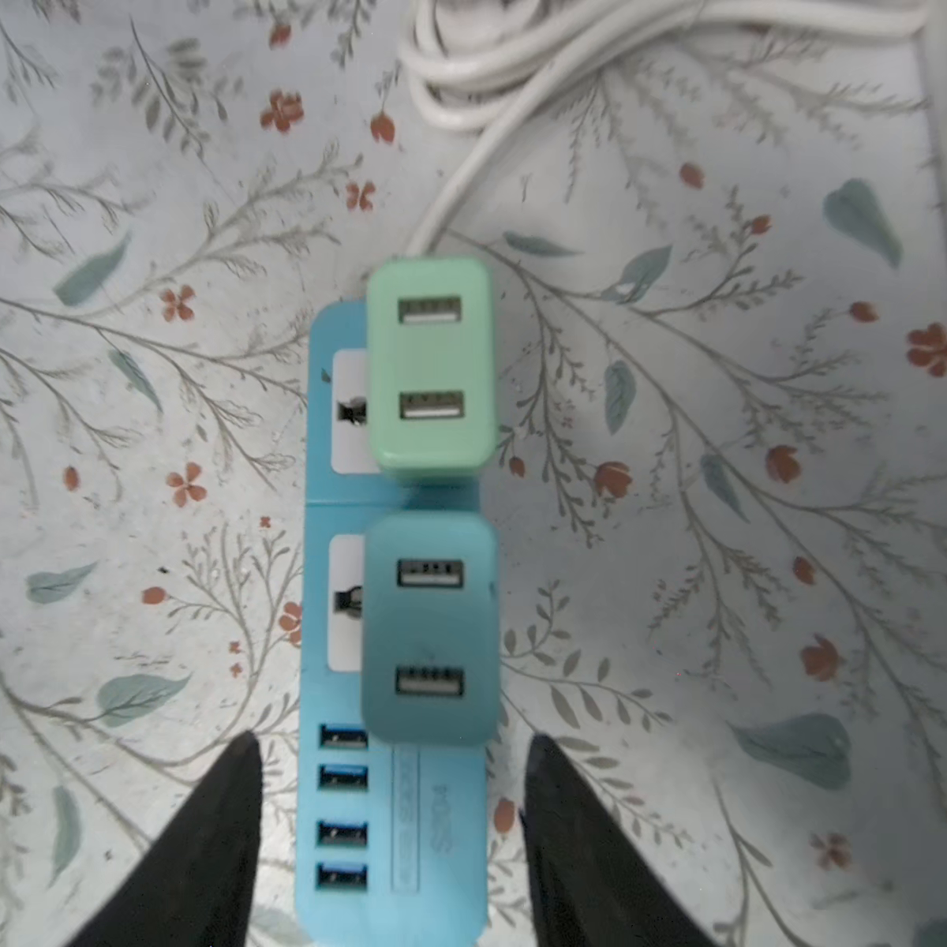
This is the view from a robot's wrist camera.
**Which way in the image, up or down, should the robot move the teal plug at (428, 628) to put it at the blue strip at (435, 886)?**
down

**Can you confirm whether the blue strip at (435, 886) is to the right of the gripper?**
yes

